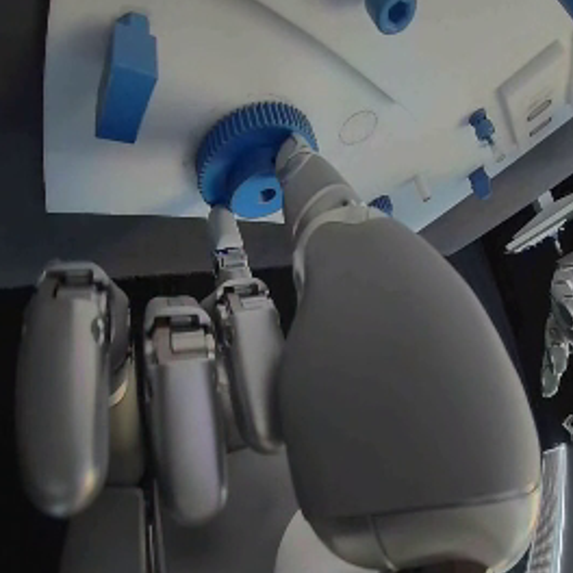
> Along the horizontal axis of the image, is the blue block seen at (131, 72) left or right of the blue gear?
left
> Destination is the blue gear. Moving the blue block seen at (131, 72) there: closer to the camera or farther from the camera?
farther
